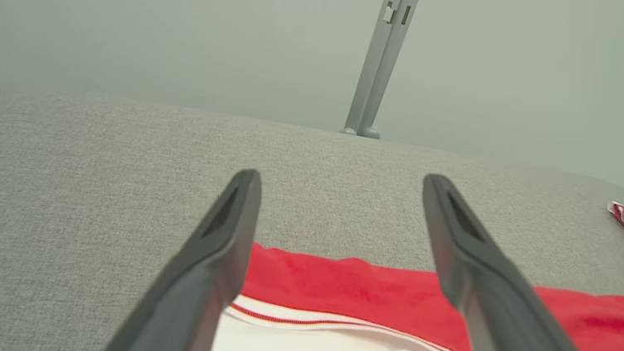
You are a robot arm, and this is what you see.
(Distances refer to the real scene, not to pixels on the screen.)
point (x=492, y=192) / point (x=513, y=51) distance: 0.472 m
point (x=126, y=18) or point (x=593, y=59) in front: point (x=126, y=18)
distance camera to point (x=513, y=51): 0.788 m
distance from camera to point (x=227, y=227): 0.084 m
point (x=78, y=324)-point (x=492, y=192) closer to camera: point (x=78, y=324)
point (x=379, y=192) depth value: 0.385 m
